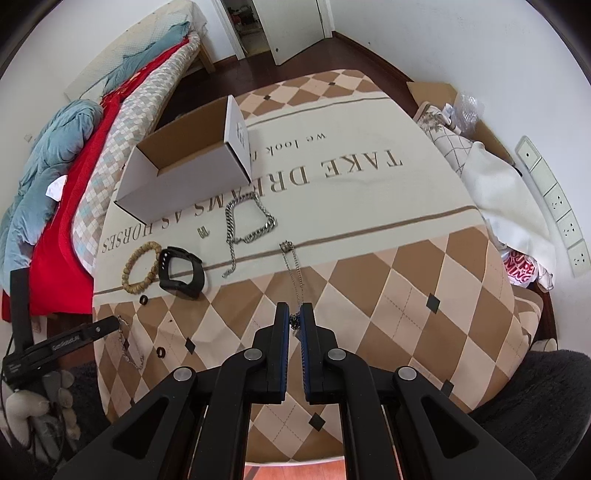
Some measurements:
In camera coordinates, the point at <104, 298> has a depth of 0.262 meters.
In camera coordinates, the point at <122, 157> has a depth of 0.446 meters.
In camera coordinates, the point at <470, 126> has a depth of 0.552 meters.
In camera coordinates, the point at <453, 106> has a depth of 0.560 meters.
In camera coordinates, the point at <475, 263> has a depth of 0.175 meters.
